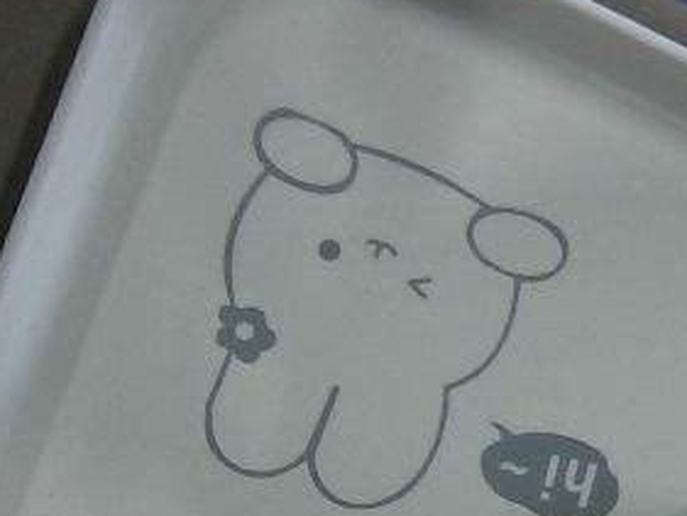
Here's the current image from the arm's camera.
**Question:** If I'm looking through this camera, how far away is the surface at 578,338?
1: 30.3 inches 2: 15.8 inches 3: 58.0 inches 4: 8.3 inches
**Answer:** 4

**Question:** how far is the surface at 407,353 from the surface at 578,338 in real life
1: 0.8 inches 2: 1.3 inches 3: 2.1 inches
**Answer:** 2

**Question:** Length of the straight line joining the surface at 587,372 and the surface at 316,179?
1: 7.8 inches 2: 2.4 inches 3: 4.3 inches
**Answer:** 2

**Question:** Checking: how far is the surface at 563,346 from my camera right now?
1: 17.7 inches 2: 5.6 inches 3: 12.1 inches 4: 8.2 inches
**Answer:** 4

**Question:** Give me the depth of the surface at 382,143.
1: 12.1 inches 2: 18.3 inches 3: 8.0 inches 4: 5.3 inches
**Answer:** 3

